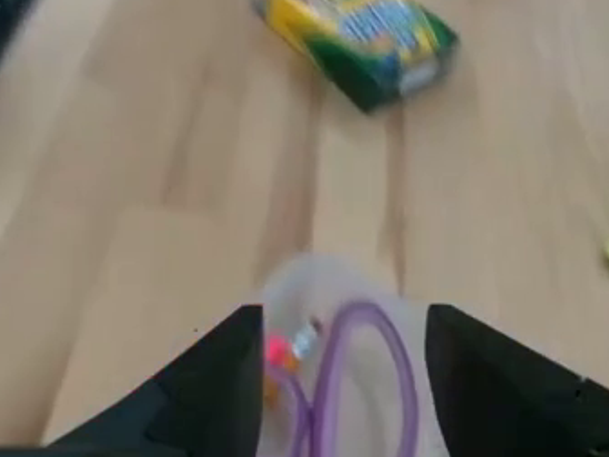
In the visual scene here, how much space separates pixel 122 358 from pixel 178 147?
0.381ft

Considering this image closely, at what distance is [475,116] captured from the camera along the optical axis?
354 millimetres

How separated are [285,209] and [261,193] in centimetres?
1.5

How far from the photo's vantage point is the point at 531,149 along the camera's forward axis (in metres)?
0.346

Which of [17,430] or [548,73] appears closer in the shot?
[17,430]

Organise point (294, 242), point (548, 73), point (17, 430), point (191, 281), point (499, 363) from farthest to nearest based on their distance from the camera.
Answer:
point (548, 73), point (294, 242), point (191, 281), point (17, 430), point (499, 363)

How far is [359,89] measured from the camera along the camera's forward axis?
33.3cm

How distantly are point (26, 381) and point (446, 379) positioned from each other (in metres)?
0.191

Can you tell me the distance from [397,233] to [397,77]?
94 mm

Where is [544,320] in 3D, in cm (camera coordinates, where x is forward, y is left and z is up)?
(28.3, -11.5, -4.4)

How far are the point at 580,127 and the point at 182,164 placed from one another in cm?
24.3

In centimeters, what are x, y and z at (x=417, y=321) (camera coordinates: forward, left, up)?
(27.1, -5.2, -4.3)

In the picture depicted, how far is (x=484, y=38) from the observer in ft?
1.302

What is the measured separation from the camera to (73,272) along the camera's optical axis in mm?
257

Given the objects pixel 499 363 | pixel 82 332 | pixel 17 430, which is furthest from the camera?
pixel 82 332

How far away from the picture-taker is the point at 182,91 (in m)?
0.327

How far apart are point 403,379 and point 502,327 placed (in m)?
0.059

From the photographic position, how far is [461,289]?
0.285 m

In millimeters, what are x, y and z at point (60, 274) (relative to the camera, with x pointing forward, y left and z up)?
(255, 108, -20)

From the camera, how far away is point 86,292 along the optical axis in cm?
25.3

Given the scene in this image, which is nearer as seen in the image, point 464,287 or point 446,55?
point 464,287

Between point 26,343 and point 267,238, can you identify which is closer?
point 26,343

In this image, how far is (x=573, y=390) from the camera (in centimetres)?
7.2
